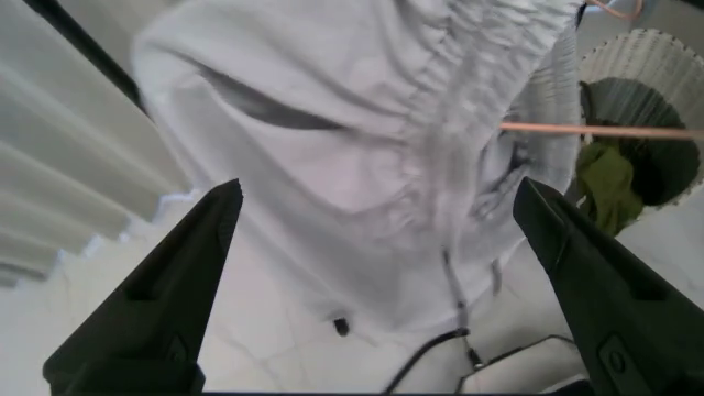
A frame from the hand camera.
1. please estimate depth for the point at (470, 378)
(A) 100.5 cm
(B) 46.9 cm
A
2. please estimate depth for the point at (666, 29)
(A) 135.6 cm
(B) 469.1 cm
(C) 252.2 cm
A
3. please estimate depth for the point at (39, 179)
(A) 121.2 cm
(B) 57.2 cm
A
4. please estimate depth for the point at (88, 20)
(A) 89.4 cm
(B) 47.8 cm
A
